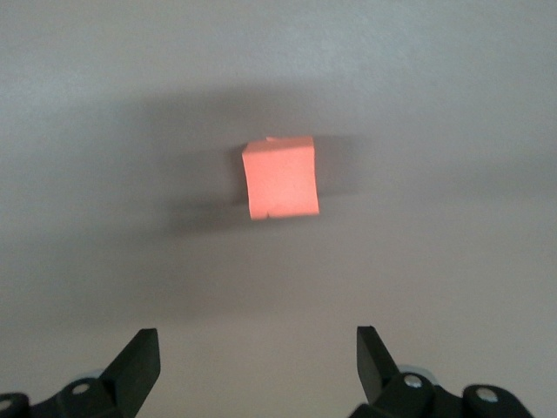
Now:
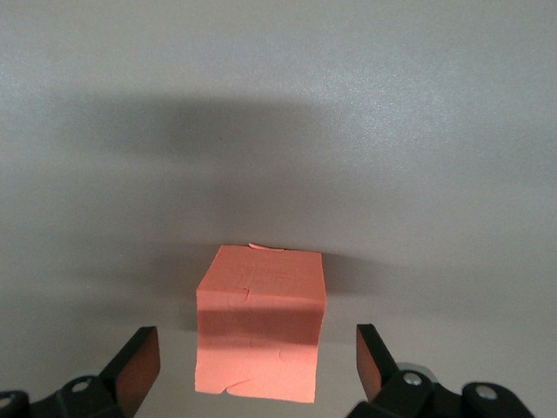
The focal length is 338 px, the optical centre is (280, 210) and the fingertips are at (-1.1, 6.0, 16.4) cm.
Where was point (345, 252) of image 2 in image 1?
[329, 132]
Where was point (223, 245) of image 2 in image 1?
[250, 141]
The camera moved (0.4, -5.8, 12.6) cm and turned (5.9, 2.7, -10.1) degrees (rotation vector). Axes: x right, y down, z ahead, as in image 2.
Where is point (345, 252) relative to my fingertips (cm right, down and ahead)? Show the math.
Match in image 1: (329, 132)
Lens distortion: small
Corrected for the turn = (329, 132) rotated by (-5.9, -2.7, 10.1) degrees = (322, 176)
Disparity in y = 176 - 252 = -76 px
Pixels from centre = 176 - 210 = -34 px
Depth = (focal length * move down - pixels from centre * move ahead) / disparity = (338 * (-5.8) - (-34) * 12.6) / (-76) = (-1960.4 - (-428.4)) / (-76) = -1532 / (-76) = 20.2 cm
Right of the camera = (x - centre x) * depth / focal length = (345 - 280) * 20.2 / 338 = 3.9 cm
Down from the camera = (y - centre y) * depth / focal length = (252 - 210) * 20.2 / 338 = 2.5 cm
From the fingertips = (right, down, depth) - fingertips = (3.9, 2.5, 20.2) - (-1.1, 6.0, 16.4) = (5.0, -3.5, 3.8) cm
Between the fingers? no
